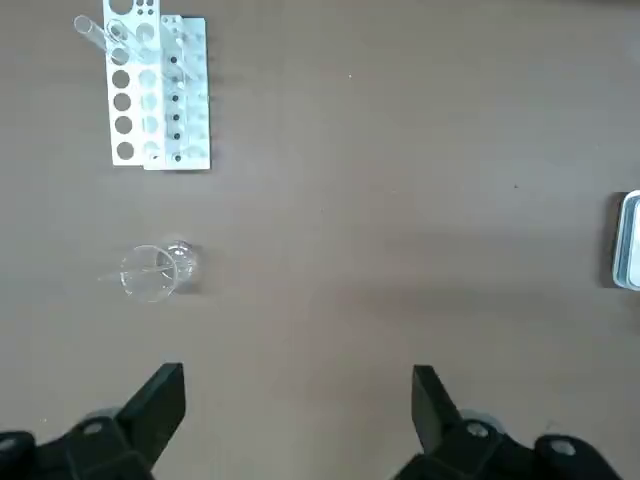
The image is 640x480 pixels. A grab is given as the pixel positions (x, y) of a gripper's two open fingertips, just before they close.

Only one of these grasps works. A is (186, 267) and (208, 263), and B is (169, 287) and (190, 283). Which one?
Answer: B

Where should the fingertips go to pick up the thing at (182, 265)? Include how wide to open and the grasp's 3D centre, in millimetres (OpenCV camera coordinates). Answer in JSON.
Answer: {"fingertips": [[171, 269], [193, 267]], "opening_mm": 35, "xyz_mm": [-218, 36, 607]}

